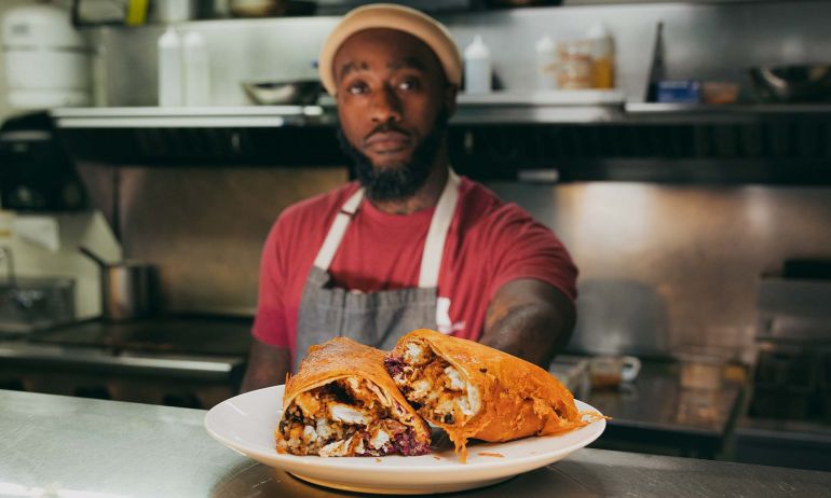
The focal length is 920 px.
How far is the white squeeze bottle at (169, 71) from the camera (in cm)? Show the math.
Edges: (170, 26), (171, 106)
Real span ≈ 33.8 cm
Span in pixels = √((171 - 170)² + (106 - 26)²) = 80 px
Depth = focal length × real span / span in pixels = 920 × 33.8 / 80 = 388.7 cm
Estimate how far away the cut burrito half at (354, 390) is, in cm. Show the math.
Edges: (275, 431), (431, 432)
Real span ≈ 16.9 cm
Span in pixels = √((431 - 275)² + (432 - 431)²) = 156 px
Depth = focal length × real span / span in pixels = 920 × 16.9 / 156 = 99.7 cm
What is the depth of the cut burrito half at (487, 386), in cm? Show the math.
Edges: (387, 357), (587, 422)
Real span ≈ 23.5 cm
Span in pixels = √((587 - 387)² + (422 - 357)²) = 210 px
Depth = focal length × real span / span in pixels = 920 × 23.5 / 210 = 103.0 cm
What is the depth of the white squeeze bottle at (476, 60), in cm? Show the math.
Edges: (476, 34), (479, 94)
Real span ≈ 22.9 cm
Span in pixels = √((479 - 476)² + (94 - 34)²) = 60 px
Depth = focal length × real span / span in pixels = 920 × 22.9 / 60 = 351.1 cm
